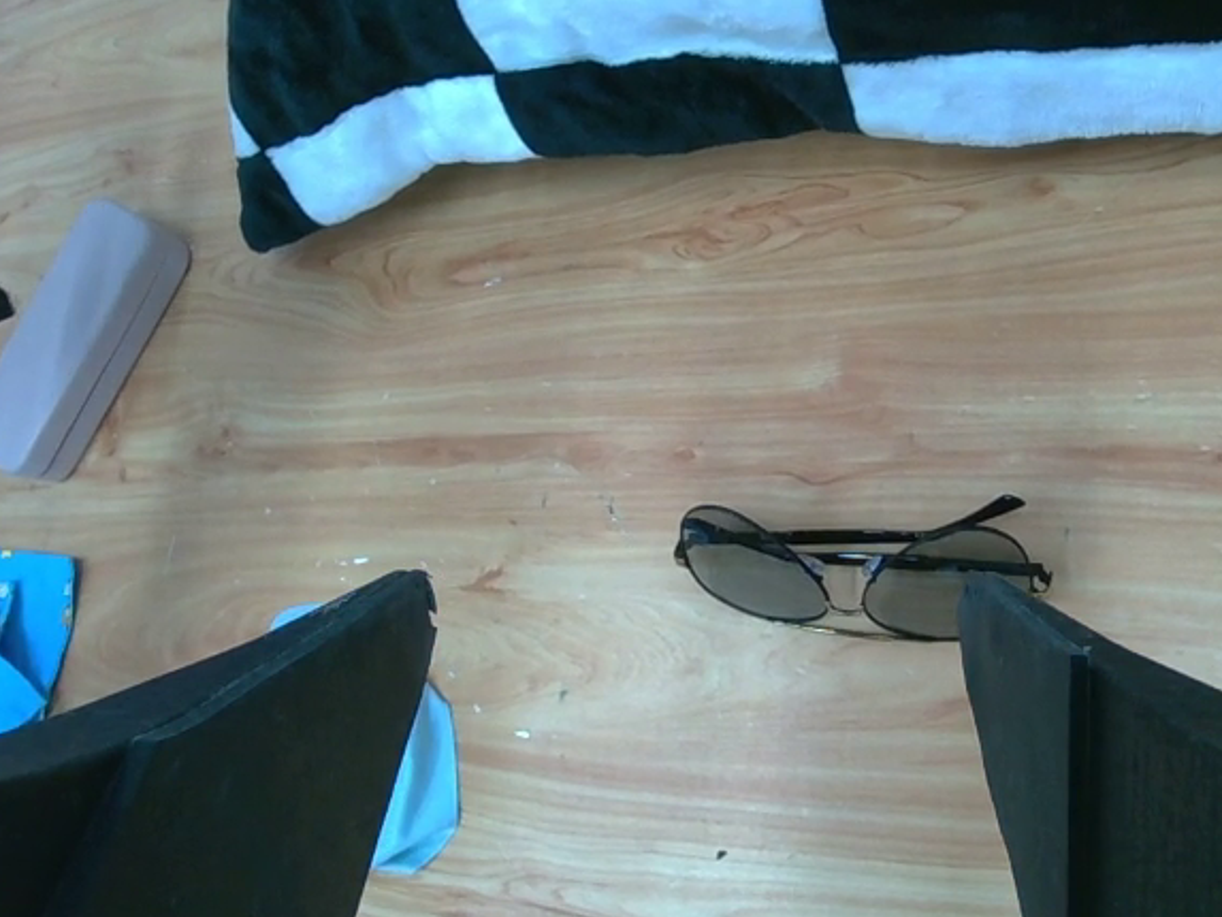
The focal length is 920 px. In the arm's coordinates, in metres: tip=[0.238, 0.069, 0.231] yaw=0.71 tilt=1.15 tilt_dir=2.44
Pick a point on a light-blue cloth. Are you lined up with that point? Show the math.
Light-blue cloth: pixel (419, 828)
Going straight down, the gripper lands at: (907, 661)
Offset right in the picture ≈ -0.215 m
Offset up in the picture ≈ -0.069 m
Picture right, in the arm's axes = (cos(yaw), sin(yaw)) = (cos(0.71), sin(0.71)) = (0.758, 0.652)
Picture up, in the arm's axes = (-sin(yaw), cos(yaw)) = (-0.652, 0.758)
Move = offset right · picture right + offset up · picture up = -0.215 · (0.758, 0.652) + (-0.069) · (-0.652, 0.758) = (-0.118, -0.192) m
Goal = tip + move = (0.238, 0.069) + (-0.118, -0.192) = (0.120, -0.123) m
Length of the move = √((-0.118)² + (-0.192)²) = 0.225 m
Lined up (within 0.02 m)? 0.225 ≥ 0.02, so no
